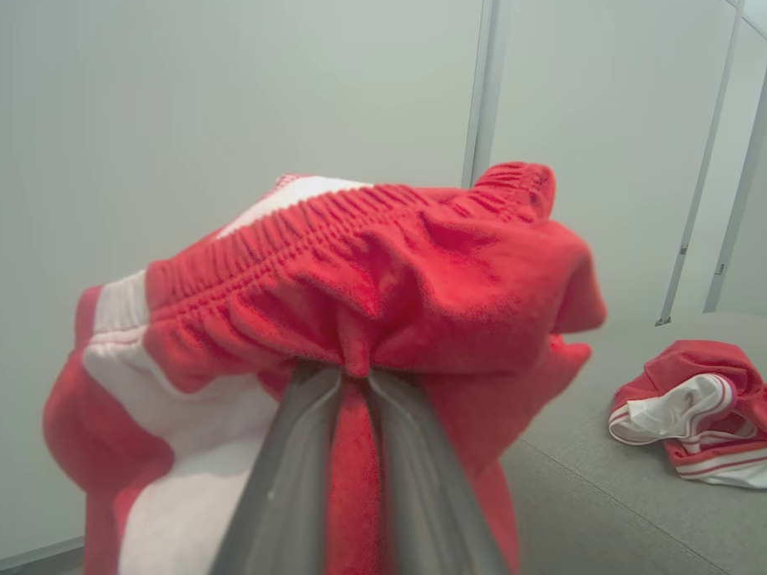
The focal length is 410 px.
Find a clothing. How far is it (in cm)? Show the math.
Position in the image: (700, 403)
Endpoints: (714, 482), (729, 343)
Size in pixels = sqrt((729 - 714)^2 + (482 - 343)^2) = 140 px
Real size: about 14.6 cm
Depth = focal length * real size / size in pixels = 410 * 14.6 / 140 = 42.8 cm
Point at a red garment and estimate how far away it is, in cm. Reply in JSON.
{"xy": [426, 280], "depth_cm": 7.0}
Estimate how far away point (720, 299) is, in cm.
125.5
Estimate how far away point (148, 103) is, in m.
0.518
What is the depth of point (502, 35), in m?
0.775
